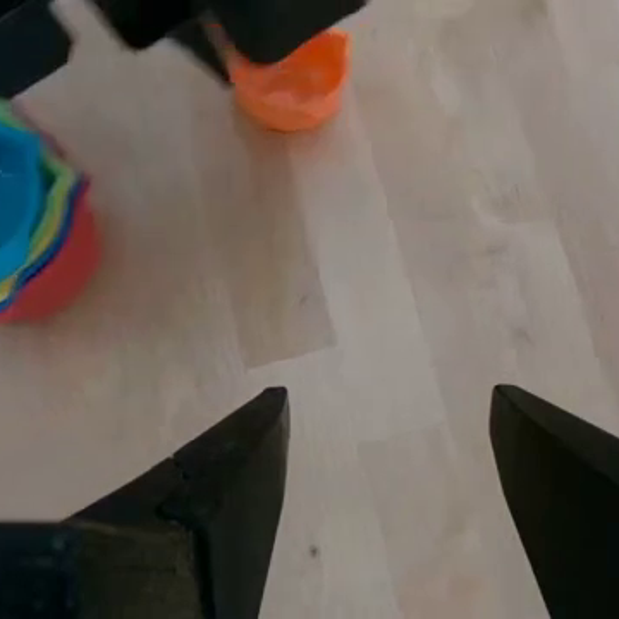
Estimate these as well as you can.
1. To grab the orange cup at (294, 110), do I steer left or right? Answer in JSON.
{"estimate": "left"}
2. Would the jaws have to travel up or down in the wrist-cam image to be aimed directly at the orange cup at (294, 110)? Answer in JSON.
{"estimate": "up"}
